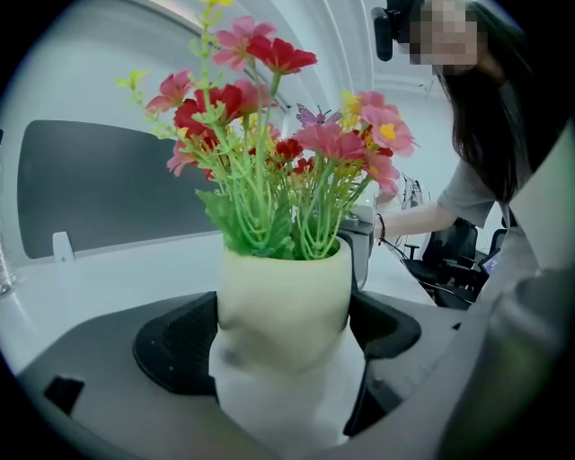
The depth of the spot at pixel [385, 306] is 6.2 centimetres.
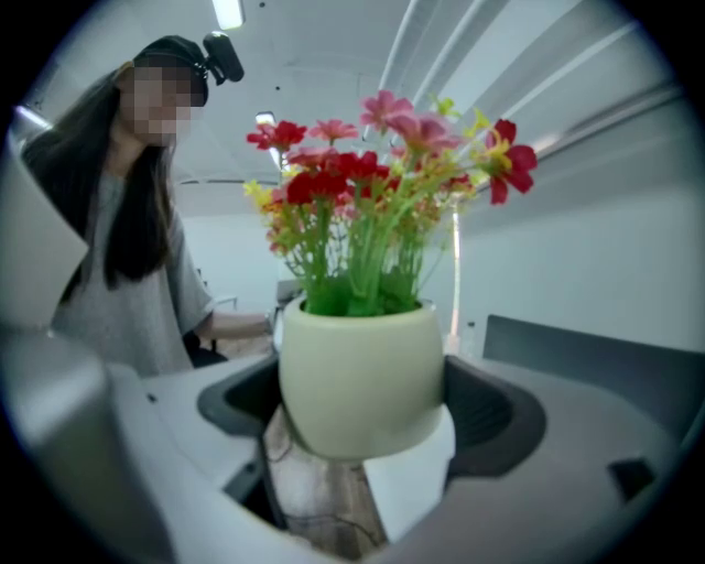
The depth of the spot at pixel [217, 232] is 282.9 centimetres.
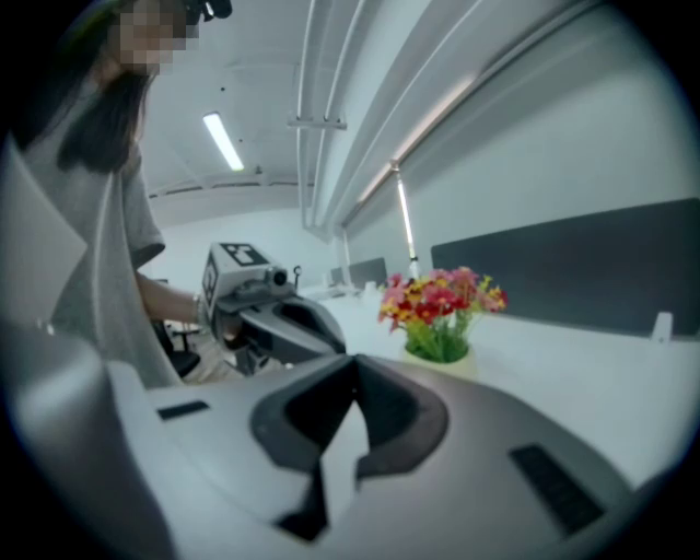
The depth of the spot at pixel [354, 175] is 143.2 centimetres.
